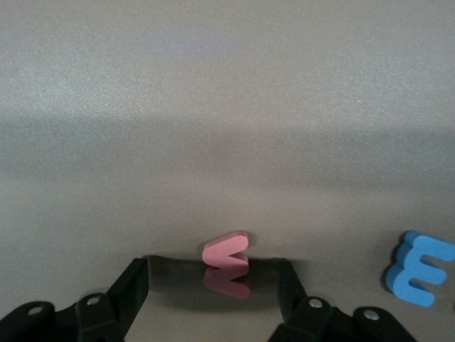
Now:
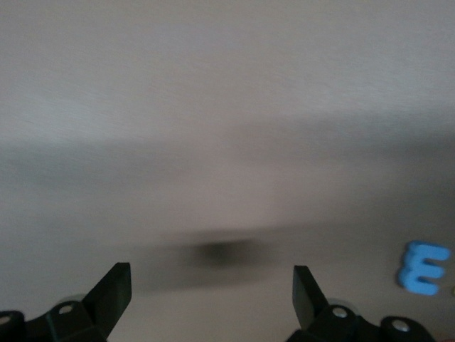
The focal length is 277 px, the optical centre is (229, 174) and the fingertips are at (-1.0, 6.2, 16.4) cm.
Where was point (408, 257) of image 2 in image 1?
[402, 250]
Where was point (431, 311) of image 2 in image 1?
[425, 329]
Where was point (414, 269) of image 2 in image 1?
[407, 268]
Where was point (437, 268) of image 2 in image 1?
[437, 271]
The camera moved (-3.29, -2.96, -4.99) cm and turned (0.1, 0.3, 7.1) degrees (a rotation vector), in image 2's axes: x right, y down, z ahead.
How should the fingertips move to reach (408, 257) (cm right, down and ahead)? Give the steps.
In image 1: (402, 250)
Lens distortion: small
Corrected for the turn = (402, 250) rotated by (-0.1, -0.3, -7.1) degrees = (408, 228)
Disparity in y = 228 - 257 = -29 px
Pixels from centre = 228 - 174 = 54 px
Depth = (focal length × move down - pixels from centre × move ahead) / disparity = (277 × (-2.96) - 54 × (-4.99)) / (-29) = (-819.92 - (-269.46)) / (-29) = -550.46 / (-29) = 19.0 cm
Right of the camera ≈ 12.4 cm
Down from the camera ≈ 5.8 cm
Offset = (right, down, depth) - fingertips = (12.4, 5.8, 19.0) - (-1.0, 6.2, 16.4) = (13.4, -0.4, 2.6) cm
If I closed now, would that point be between the fingertips? no
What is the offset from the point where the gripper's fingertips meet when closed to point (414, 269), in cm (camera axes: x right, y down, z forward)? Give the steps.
In image 1: (407, 268)
Lens distortion: small
Corrected for the turn = (407, 268) rotated by (-0.1, -0.3, -7.1) degrees = (415, 246)
Disparity in y = 246 - 269 = -23 px
Pixels from centre = 246 - 174 = 72 px
Depth = (focal length × move down - pixels from centre × move ahead) / disparity = (277 × (-2.96) - 72 × (-4.99)) / (-23) = (-819.92 - (-359.28)) / (-23) = -460.64 / (-23) = 20.0 cm
Right of the camera ≈ 13.5 cm
Down from the camera ≈ 7.0 cm
Offset = (right, down, depth) - fingertips = (13.5, 7.0, 20.0) - (-1.0, 6.2, 16.4) = (14.5, 0.8, 3.6) cm
If I closed now, would that point be between the fingertips? no
